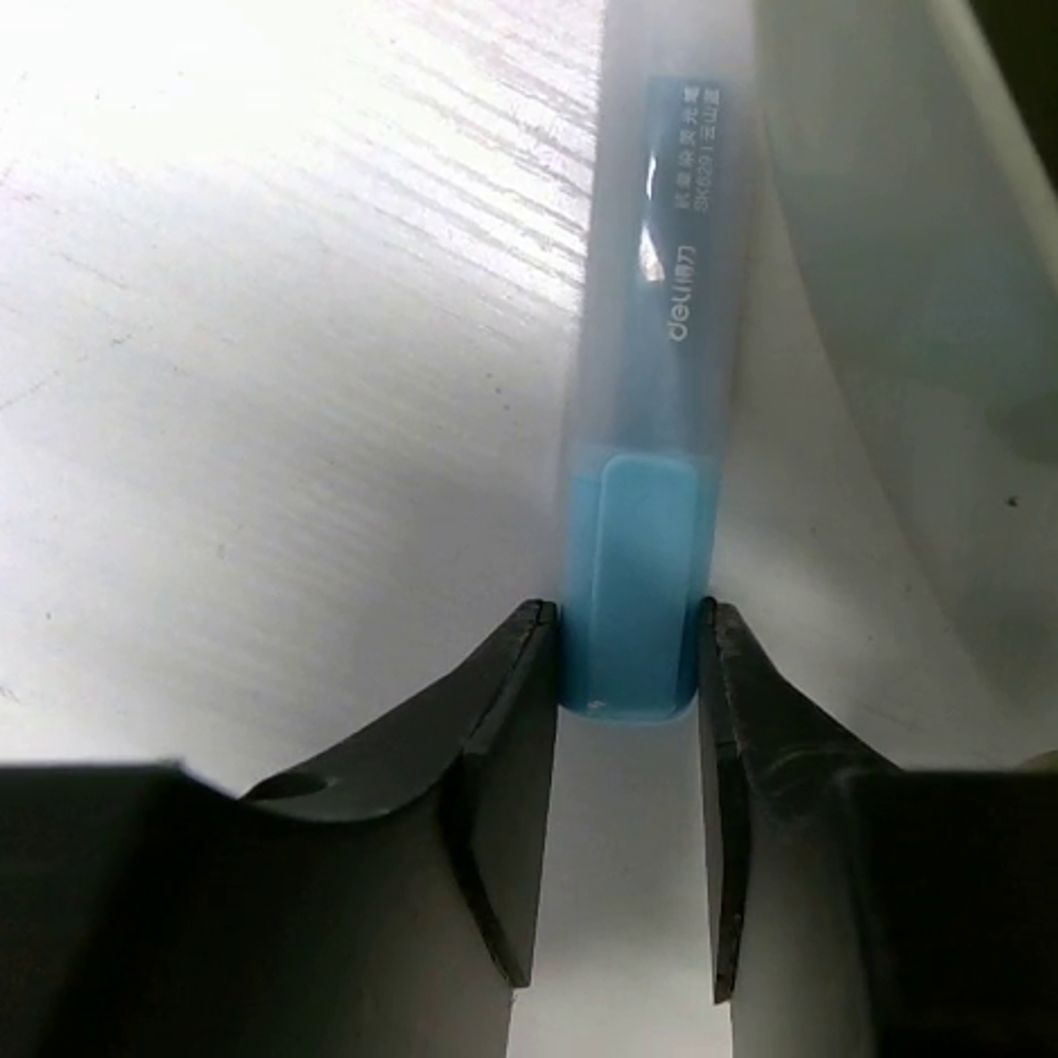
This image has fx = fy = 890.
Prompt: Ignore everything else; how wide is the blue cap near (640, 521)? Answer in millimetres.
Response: 22 mm

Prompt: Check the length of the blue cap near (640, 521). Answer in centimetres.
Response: 4.2 cm

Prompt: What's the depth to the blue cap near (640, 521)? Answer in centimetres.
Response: 13.7 cm

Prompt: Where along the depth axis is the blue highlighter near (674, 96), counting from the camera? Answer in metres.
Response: 0.132 m

